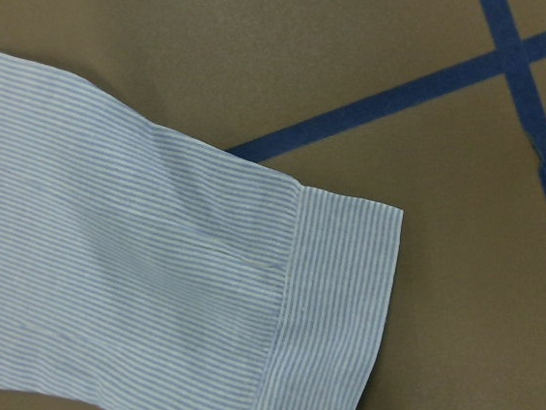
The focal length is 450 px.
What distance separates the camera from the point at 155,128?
19.3cm

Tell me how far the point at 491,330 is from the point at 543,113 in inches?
3.57

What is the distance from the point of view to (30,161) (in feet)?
0.65

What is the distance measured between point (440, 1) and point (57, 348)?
0.22m

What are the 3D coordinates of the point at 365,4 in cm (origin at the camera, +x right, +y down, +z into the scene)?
(3.8, -8.3, 18.6)

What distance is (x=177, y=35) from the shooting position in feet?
0.64

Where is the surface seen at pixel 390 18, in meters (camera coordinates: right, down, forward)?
(0.049, -0.077, 0.185)

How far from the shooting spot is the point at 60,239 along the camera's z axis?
201 mm

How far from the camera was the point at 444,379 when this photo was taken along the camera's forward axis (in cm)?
18.9

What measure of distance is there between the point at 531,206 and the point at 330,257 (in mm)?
84

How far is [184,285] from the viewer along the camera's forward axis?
19.2 cm

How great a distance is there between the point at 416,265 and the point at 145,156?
12.4cm

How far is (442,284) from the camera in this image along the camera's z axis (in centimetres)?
18.8

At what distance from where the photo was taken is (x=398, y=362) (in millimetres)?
191

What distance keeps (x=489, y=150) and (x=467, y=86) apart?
2.8 cm

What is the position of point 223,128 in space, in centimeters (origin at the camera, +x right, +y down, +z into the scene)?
(-2.1, -3.3, 19.4)

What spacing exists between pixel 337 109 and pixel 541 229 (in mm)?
96

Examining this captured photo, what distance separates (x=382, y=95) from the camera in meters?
0.19
